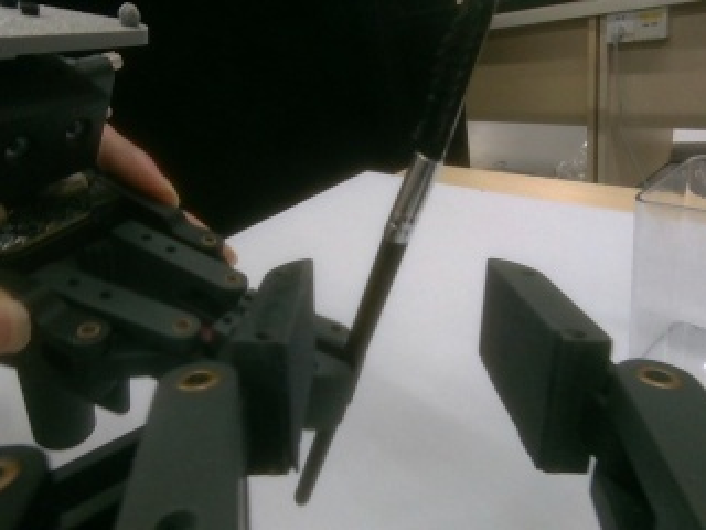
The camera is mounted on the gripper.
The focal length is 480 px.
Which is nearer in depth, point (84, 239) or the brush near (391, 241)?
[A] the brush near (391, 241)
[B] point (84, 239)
A
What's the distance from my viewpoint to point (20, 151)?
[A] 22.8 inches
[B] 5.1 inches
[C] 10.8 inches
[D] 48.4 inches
B
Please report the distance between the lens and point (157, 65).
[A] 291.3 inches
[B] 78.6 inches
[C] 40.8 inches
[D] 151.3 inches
C
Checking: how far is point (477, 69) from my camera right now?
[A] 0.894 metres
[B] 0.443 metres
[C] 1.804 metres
C
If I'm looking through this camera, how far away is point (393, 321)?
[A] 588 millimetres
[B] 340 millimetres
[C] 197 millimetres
B
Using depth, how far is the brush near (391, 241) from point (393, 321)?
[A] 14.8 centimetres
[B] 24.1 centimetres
B
